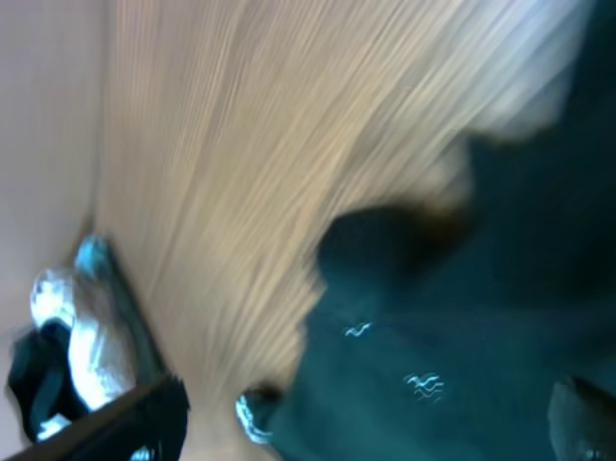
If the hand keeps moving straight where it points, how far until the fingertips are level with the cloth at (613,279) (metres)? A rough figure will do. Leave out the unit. 0.04
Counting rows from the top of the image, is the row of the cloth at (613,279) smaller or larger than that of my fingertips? smaller
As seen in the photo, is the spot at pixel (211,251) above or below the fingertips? above
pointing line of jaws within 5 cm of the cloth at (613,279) no
